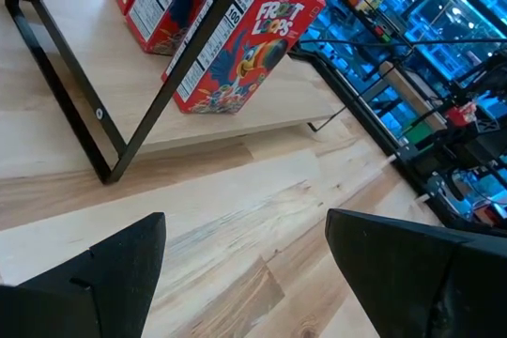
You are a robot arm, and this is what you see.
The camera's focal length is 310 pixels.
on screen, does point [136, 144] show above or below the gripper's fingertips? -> above
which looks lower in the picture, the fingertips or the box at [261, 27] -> the fingertips
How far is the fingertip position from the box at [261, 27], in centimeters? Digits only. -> 15.4
